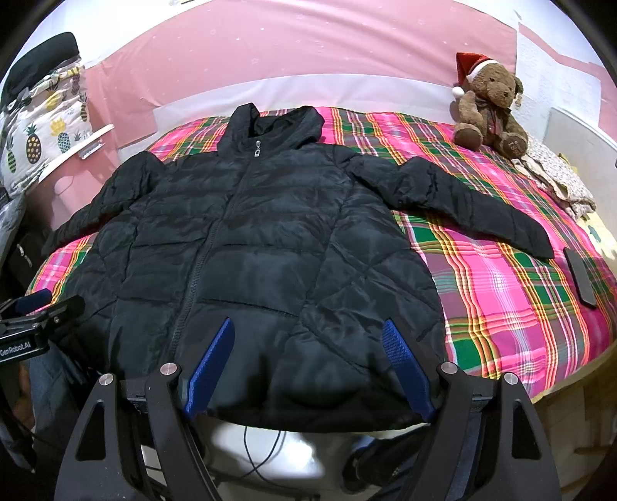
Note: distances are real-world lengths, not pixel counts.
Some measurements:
spatial distance pixel (376, 175) to pixel (412, 320) = 0.27m
pixel (412, 320) observed depth = 0.19m
pixel (276, 107) to pixel (275, 399) dist = 1.02m
camera-to-pixel (376, 175) distance = 0.37m
pixel (361, 128) z-depth = 0.69m
camera-to-pixel (198, 83) distance = 0.75m
pixel (276, 107) distance from lens = 0.84m
depth of pixel (275, 399) = 0.16m
